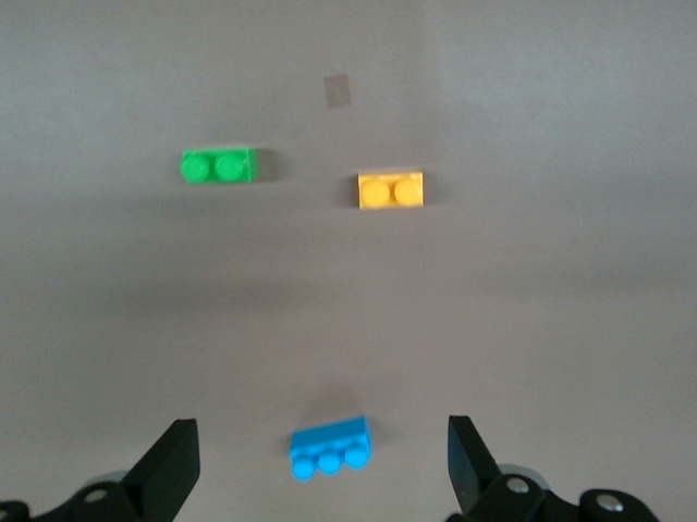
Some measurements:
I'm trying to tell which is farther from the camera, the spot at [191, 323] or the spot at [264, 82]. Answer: the spot at [191, 323]
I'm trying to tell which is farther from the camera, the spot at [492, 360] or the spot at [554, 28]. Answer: the spot at [492, 360]
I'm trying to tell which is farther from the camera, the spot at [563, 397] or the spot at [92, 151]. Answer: the spot at [563, 397]
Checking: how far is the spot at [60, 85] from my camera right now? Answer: approximately 16.4 inches
